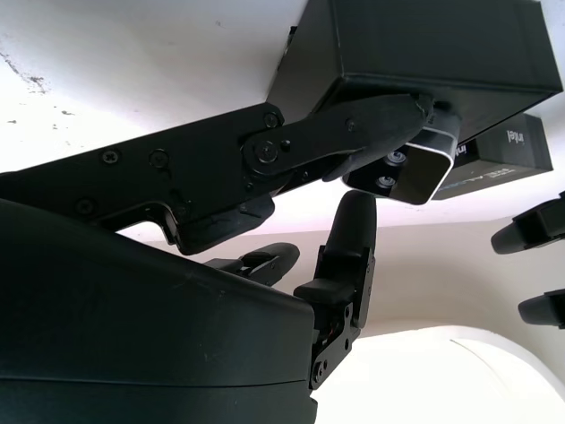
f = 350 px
Q: Quick one: the box seen at <427, 42> or pixel <432, 415>, which is farther out from the camera?
A: pixel <432, 415>
Q: Looking at this photo, what's the depth of pixel <284, 107>?
A: 15.3 cm
Q: Less than 27 cm from the camera: is that where pixel <106, 91> is? True or false?
A: true
Q: How much more depth does pixel <406, 367> have than pixel <151, 28>?
A: 67.5 cm
